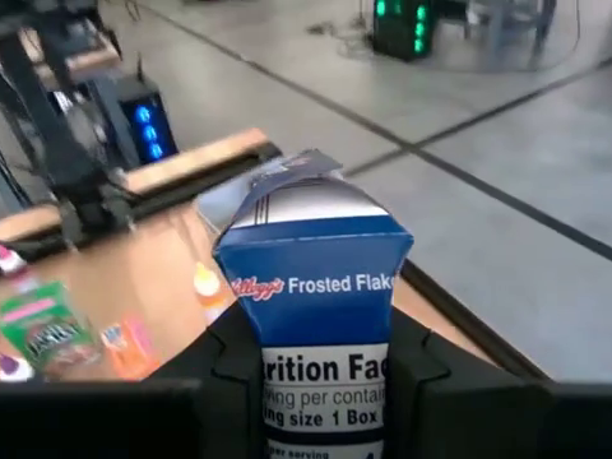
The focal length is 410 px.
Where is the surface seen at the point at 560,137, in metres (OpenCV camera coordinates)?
(1.412, -0.517, 2.427)

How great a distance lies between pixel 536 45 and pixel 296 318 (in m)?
4.01

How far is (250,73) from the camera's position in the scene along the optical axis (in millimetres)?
3688

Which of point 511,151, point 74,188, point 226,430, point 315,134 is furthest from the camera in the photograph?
point 315,134

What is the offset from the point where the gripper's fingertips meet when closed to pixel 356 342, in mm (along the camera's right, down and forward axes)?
(8, 2, -37)

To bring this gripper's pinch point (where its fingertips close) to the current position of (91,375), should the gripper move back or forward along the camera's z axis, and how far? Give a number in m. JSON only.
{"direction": "forward", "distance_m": 0.395}

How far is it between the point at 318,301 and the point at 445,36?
14.063 ft

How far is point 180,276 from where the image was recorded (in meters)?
0.63

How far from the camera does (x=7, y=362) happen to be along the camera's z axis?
1.326 feet

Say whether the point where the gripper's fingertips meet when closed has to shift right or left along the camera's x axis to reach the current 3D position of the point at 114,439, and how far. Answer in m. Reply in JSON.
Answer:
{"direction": "left", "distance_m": 0.017}

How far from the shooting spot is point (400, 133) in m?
2.61

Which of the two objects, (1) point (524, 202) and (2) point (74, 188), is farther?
(1) point (524, 202)

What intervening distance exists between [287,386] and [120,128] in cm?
236.9

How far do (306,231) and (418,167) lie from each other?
2344 mm

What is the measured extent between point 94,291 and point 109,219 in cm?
15.1

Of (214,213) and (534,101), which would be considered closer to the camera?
(214,213)

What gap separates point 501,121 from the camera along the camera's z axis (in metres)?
2.61

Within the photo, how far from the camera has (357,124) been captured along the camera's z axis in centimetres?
275.8

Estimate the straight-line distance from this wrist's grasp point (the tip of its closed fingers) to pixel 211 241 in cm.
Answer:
59.6

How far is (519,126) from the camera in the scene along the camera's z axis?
8.374 feet

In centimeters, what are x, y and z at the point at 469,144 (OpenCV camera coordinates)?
(92.7, -48.5, 244.3)

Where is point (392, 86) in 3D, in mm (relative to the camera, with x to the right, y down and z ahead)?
(636, -1076, 3158)

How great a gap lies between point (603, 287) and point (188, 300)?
1.62m

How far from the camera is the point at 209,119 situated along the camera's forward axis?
302.9 cm

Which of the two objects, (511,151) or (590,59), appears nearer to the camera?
(511,151)

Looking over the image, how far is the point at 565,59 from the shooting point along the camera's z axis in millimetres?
3168

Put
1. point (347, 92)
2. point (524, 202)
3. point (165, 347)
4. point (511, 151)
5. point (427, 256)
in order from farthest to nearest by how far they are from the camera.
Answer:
point (347, 92) > point (511, 151) > point (524, 202) > point (427, 256) > point (165, 347)
